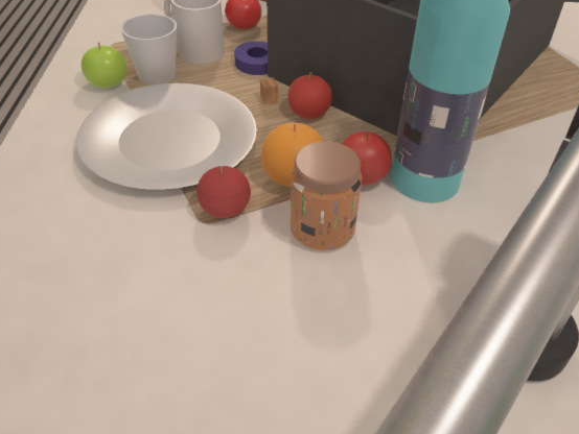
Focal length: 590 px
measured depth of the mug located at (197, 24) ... 86 cm.
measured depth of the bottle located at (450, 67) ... 56 cm.
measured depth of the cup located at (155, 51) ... 82 cm.
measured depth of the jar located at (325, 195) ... 58 cm.
